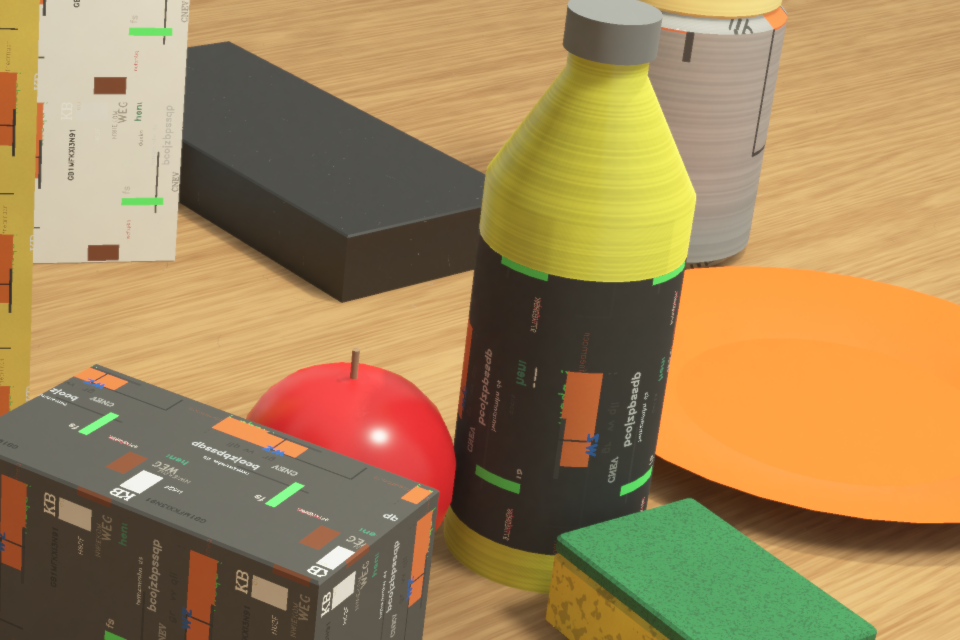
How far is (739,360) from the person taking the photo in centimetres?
92.2

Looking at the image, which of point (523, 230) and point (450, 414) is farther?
point (450, 414)

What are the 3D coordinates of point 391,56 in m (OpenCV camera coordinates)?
(-0.049, -0.146, 1.242)

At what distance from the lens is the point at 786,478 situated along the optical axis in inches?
32.28

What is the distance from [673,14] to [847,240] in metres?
0.168

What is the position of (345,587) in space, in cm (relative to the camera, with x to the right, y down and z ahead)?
(-3.6, 7.2, 60.4)

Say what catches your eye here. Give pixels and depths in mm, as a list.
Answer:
- bottle (571,306): 704 mm
- plate (817,392): 903 mm

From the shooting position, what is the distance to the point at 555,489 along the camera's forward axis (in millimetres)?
732

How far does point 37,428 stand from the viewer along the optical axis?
648 millimetres

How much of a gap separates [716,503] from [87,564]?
274mm

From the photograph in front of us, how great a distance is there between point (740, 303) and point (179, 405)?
353 millimetres

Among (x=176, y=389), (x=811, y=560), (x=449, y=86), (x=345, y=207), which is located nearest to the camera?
(x=811, y=560)

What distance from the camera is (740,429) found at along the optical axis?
0.865 meters

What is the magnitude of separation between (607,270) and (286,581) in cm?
16.3

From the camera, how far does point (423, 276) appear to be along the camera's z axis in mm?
966

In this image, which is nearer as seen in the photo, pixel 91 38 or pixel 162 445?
pixel 162 445

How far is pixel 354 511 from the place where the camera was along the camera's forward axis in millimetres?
624

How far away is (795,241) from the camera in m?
1.058
